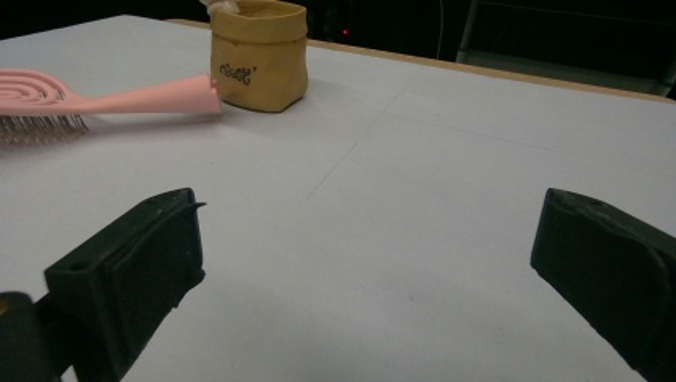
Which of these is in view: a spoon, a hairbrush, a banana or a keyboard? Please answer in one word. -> Hairbrush
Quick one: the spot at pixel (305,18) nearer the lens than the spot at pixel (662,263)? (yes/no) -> no
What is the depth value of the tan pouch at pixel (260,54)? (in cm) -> around 26.6 cm
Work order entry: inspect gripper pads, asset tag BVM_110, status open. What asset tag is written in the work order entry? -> BVM_110
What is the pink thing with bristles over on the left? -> It is a hairbrush.
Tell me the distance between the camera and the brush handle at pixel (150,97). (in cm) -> around 25.5 cm
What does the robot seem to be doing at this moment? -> Hovering with an open, empty gripper
